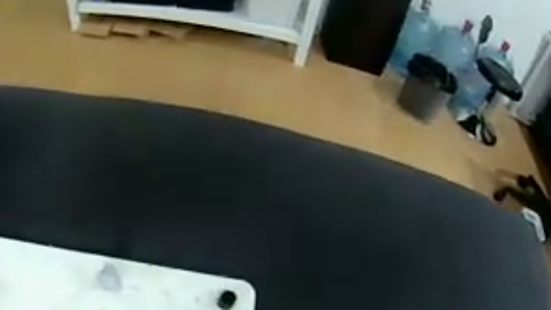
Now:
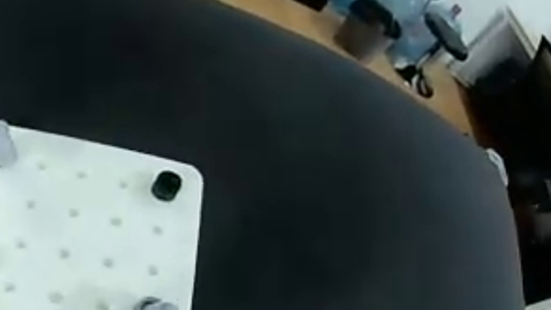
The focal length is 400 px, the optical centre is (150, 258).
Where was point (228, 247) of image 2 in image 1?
out of view
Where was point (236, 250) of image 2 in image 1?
out of view
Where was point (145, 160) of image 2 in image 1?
[212, 281]
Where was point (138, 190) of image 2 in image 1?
[207, 303]
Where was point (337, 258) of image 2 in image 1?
out of view
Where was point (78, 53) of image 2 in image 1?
[157, 192]
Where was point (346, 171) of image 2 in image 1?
[375, 267]
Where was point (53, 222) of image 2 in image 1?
out of view
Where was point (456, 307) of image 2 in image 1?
out of view
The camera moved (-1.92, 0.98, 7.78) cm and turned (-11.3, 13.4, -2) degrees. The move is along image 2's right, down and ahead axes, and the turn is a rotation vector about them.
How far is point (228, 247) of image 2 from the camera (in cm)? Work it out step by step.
Match in image 1: out of view, so can't triangulate
Depth by eye: about 19.8 cm
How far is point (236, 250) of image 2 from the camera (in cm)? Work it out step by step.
Match in image 1: out of view, so can't triangulate
Depth by eye: about 19.8 cm
